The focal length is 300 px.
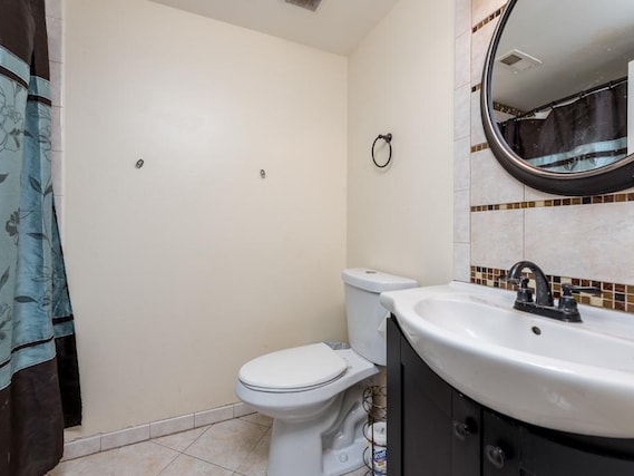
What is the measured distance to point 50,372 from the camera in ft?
3.91

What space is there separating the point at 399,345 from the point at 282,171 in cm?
118

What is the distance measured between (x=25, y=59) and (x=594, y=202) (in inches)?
70.3

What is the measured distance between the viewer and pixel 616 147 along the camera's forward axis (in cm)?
68

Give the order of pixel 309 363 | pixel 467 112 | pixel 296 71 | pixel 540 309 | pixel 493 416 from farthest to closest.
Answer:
pixel 296 71
pixel 309 363
pixel 467 112
pixel 540 309
pixel 493 416

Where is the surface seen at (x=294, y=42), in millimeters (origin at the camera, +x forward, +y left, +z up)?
(1734, 124, 1108)

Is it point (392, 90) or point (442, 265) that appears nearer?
point (442, 265)

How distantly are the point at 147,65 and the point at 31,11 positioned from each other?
40 cm

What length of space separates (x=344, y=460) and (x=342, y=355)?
43 centimetres

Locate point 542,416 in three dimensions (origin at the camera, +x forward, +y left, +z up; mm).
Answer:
(422, -316, -250)

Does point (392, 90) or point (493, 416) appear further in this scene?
point (392, 90)

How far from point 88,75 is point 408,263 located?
1.65 metres

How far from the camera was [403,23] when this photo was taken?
138cm

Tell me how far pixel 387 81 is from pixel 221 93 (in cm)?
85

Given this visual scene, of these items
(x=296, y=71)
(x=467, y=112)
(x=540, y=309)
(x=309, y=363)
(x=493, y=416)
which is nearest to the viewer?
(x=493, y=416)

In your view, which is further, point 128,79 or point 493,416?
point 128,79

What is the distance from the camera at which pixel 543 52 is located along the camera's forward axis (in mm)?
865

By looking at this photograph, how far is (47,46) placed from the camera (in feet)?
4.08

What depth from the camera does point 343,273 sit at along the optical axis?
1458mm

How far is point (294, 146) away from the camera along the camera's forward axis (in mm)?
1749

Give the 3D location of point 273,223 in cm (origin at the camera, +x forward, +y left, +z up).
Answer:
(171, 24, 8)

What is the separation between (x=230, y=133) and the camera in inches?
63.4

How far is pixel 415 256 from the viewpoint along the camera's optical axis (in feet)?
4.29
